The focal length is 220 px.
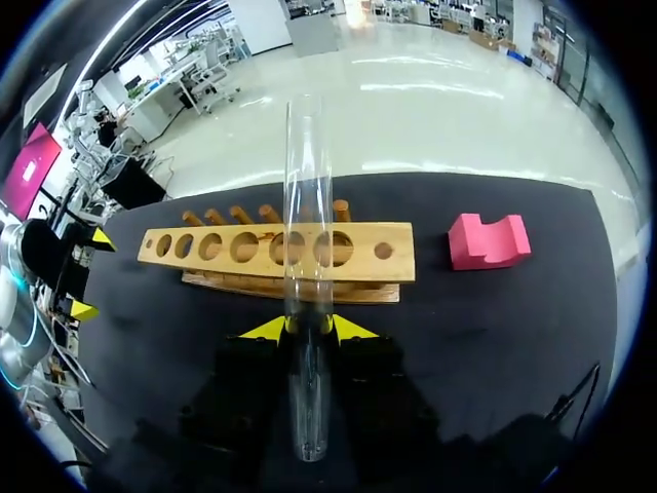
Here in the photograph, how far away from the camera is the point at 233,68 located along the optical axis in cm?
317.2

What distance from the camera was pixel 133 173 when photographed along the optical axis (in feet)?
4.23

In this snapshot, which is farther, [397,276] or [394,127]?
[394,127]

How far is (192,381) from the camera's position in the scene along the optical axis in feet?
0.58

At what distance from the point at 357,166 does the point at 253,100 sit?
5.683 feet

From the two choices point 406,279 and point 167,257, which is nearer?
point 406,279

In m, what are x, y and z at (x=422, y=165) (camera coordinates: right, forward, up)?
(0.701, 1.246, 0.481)

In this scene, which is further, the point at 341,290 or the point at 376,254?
the point at 341,290

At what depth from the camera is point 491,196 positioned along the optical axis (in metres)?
0.20

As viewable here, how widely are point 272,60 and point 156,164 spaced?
269.6 centimetres

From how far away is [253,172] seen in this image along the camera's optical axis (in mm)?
1497

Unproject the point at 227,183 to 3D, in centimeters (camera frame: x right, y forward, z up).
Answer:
(-66.4, 150.7, 42.1)

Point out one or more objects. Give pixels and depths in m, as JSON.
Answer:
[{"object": "pink block", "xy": [488, 241], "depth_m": 0.156}, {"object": "wooden rack", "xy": [395, 263], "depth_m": 0.112}]

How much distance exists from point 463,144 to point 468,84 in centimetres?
136.8

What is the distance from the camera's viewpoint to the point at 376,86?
176.9 centimetres

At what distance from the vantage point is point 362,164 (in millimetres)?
1334

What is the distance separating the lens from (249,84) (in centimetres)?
241.1

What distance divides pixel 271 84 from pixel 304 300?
9.757ft
